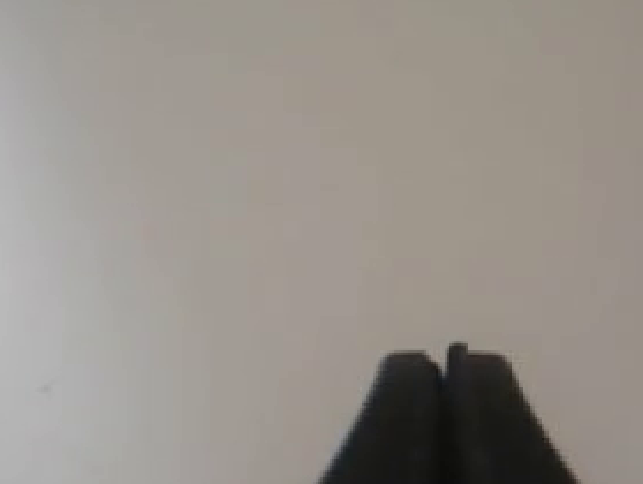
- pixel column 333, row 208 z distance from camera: 12.8 in
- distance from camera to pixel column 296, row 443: 10.8 in
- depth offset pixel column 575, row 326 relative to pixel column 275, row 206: -1.7 in
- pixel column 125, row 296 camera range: 12.4 in
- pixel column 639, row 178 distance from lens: 12.5 in
